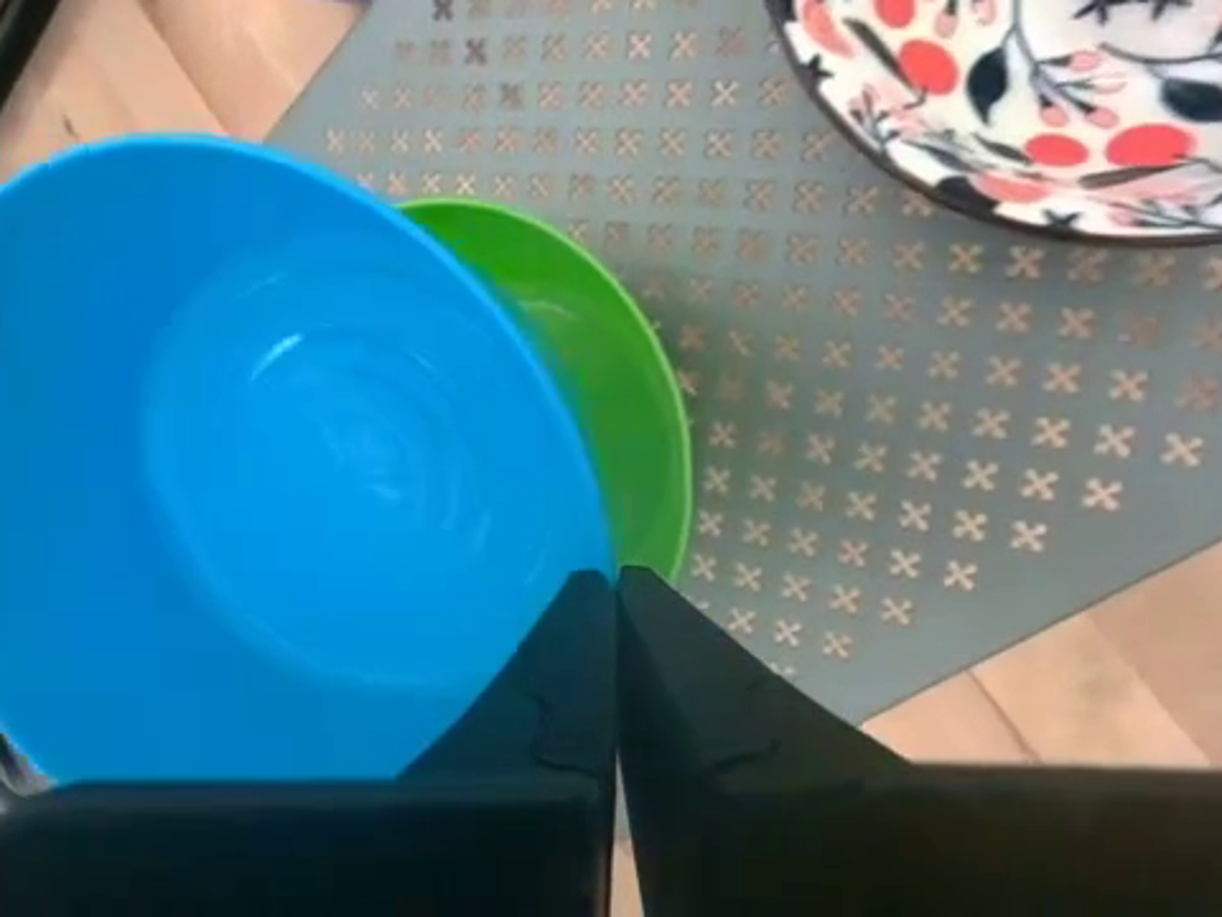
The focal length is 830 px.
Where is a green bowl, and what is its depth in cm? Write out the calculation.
Location: (653, 538)
Edge pixels: (487, 204), (689, 530)
Apparent size = √((689 − 487)² + (530 − 204)²) = 384 px
Actual size ≈ 8.0 cm
Distance from the camera = focal length × actual size / apparent size = 830 × 8.0 / 384 = 17.3 cm
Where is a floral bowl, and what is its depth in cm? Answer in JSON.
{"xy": [1093, 118], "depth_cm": 14.9}
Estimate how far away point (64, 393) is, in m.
0.147
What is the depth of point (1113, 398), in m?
0.165
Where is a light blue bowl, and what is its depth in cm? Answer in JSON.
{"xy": [250, 510], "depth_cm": 16.3}
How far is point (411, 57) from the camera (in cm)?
22.8
